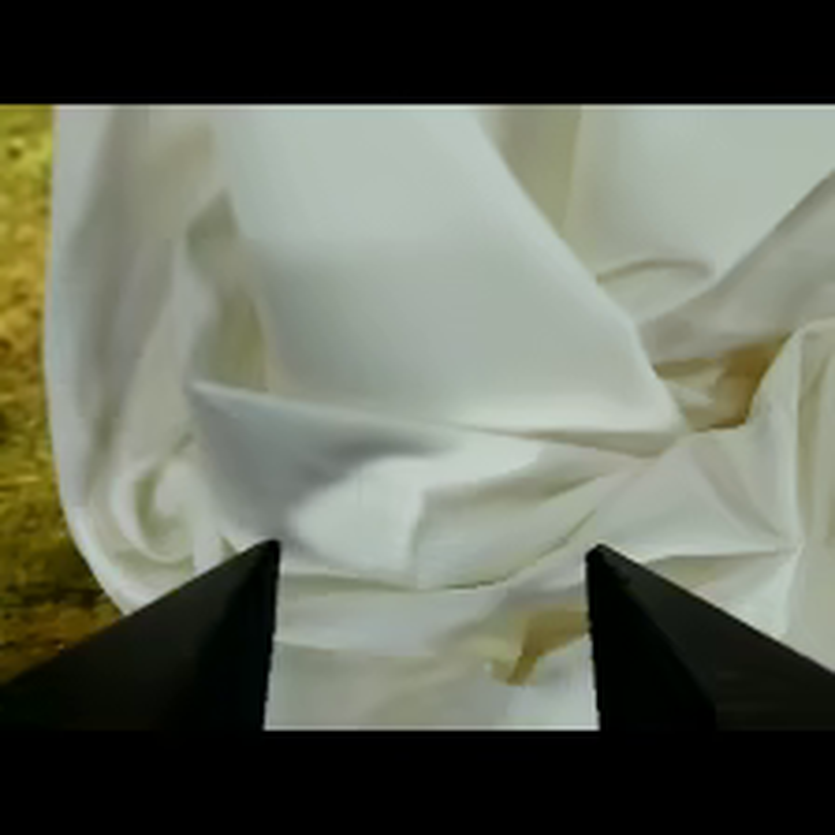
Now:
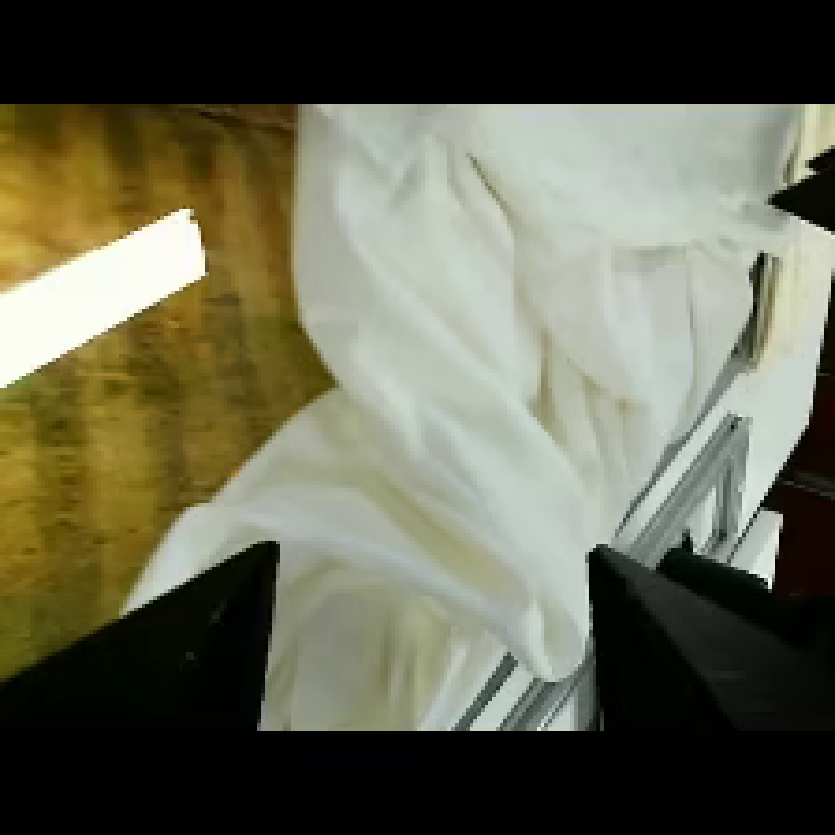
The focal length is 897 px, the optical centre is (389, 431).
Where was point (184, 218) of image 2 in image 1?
out of view
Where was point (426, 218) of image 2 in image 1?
out of view
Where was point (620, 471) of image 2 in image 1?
out of view
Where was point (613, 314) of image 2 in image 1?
out of view
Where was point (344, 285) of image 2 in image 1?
out of view
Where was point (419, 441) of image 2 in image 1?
out of view
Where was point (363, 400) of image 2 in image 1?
out of view
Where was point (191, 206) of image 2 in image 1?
out of view
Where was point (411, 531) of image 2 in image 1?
out of view
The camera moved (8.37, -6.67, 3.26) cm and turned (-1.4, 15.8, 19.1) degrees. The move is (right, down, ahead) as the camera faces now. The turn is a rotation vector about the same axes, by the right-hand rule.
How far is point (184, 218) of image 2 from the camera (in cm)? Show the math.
Match in image 1: out of view, so can't triangulate
Estimated depth ~ 26.3 cm
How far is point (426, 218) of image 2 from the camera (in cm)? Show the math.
Match in image 1: out of view, so can't triangulate
Estimated depth ~ 28.1 cm
